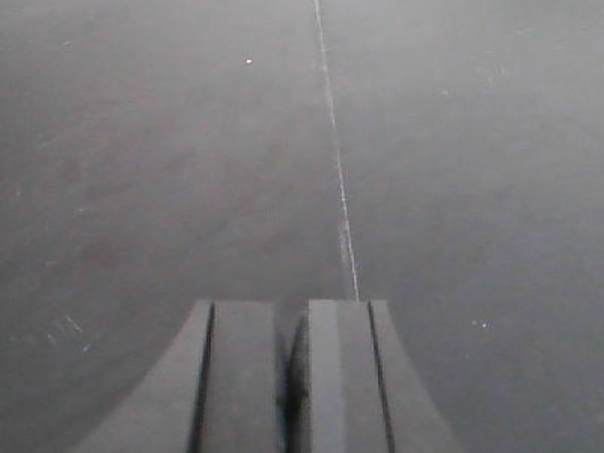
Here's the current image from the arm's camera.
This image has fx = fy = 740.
1. Which would the camera see as farther away: the surface at 357,60 or the bare black worktop located at 511,211? Answer in a sentence.
The surface at 357,60 lies farther out.
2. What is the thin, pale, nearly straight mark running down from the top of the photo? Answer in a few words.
A seam or line in the dark surface
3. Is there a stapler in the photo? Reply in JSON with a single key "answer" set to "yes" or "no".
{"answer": "no"}
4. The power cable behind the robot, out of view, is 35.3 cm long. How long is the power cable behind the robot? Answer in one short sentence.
The power cable is 35.3 cm long.
5. Determine whether the surface at 231,435 or the surface at 311,294 is closer to the camera. Answer in a sentence.
Pretty sure it's the surface at 231,435.
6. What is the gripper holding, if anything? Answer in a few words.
Nothing
7. Looking at this photo, what's the depth of the surface at 536,348? In inches, please. No need to be exact. Tell me briefly.
Approximately 11 inches.
